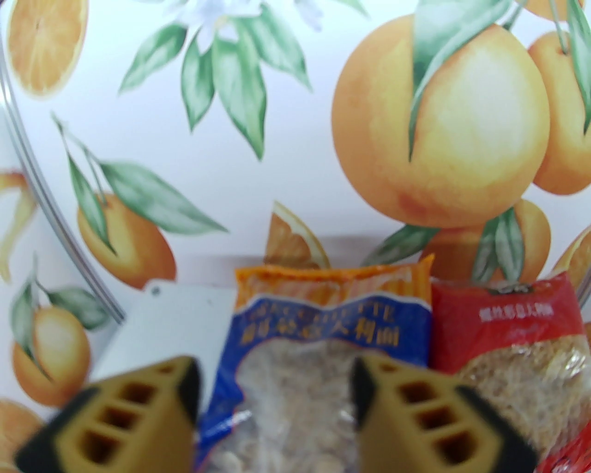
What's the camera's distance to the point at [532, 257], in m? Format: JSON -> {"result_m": 0.375}
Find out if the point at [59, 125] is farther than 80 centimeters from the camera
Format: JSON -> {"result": false}
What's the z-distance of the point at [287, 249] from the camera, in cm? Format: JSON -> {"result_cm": 49.1}
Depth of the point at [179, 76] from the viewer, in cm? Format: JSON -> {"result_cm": 35.8}
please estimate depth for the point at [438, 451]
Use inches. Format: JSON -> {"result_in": 1.6}
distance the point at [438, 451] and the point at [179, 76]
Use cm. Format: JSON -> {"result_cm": 42.9}
